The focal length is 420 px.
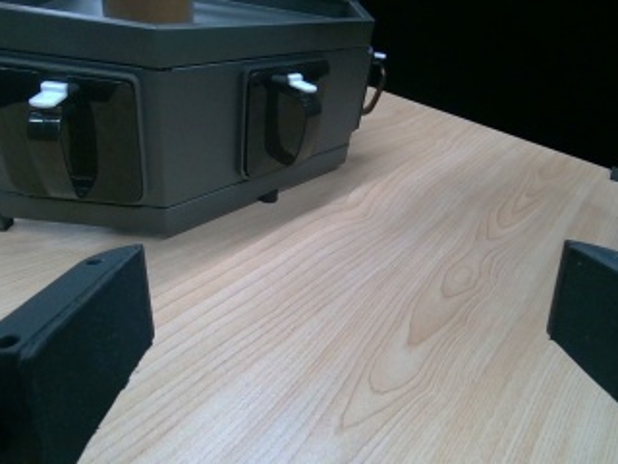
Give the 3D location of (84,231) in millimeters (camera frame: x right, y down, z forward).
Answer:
(-169, -1, 313)

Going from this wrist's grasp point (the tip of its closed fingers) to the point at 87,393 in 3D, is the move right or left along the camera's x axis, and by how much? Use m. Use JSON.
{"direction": "left", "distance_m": 0.047}

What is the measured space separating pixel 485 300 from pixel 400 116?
0.425 meters

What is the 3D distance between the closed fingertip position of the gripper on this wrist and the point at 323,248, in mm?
221

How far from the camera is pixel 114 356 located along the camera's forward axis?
8.0 centimetres

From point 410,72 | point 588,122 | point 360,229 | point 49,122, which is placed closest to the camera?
point 49,122

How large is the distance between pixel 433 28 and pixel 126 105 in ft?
2.756

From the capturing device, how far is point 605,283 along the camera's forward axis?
8.0 centimetres

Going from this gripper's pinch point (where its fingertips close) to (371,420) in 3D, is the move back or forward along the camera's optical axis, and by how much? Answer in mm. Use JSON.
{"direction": "forward", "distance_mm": 102}

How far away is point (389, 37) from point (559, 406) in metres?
0.939

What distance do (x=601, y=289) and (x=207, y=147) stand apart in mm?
265

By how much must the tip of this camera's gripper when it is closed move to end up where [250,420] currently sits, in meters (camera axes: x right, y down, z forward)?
(-0.038, 0.086, 0.093)

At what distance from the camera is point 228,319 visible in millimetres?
259

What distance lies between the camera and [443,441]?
211 mm

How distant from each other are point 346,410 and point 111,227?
0.213 meters

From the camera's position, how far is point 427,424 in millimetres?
218

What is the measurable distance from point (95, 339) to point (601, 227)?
19.25 inches

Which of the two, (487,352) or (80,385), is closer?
(80,385)

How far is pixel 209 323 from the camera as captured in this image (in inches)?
10.06

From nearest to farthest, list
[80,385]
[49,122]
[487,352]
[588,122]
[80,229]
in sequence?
1. [80,385]
2. [49,122]
3. [487,352]
4. [80,229]
5. [588,122]

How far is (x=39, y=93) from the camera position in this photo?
0.241 m

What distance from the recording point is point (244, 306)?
27.2 cm

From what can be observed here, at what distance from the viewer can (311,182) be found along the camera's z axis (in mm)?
425

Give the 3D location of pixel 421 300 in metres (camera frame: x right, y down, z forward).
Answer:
(0.080, 0.049, 0.298)

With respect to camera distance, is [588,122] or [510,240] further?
[588,122]

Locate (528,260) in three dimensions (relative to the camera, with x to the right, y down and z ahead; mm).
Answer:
(188, 24, 360)

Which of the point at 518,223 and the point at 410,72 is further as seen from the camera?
the point at 410,72
